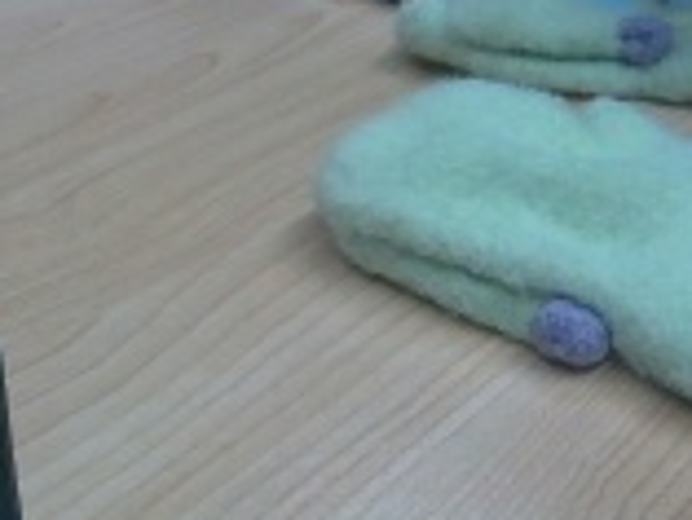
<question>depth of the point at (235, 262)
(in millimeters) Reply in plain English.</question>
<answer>Relative to the camera, the point at (235, 262) sits at a depth of 225 mm.</answer>
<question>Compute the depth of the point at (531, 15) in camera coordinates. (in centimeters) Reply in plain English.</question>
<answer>The depth of the point at (531, 15) is 29.2 cm.</answer>
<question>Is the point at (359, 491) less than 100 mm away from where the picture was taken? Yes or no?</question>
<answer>no</answer>
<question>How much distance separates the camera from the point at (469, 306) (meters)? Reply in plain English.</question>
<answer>The depth of the point at (469, 306) is 0.201 m.</answer>
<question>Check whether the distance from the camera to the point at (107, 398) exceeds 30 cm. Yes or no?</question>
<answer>no</answer>
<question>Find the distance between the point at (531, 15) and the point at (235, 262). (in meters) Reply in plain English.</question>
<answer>The vector from the point at (531, 15) to the point at (235, 262) has a length of 0.129 m.</answer>
